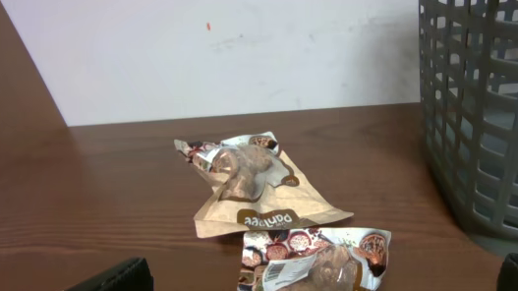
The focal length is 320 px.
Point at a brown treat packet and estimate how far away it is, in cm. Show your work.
Location: (314, 267)
Edge pixels: (239, 284), (379, 284)
Span in the image = 379 - 239 = 140 px
Physical span ~ 12.0 cm
Depth = focal length * physical span / span in the image = 320 * 12.0 / 140 = 27.4 cm
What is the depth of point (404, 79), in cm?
58.1
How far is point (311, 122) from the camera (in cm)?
57.6
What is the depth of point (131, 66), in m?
0.599
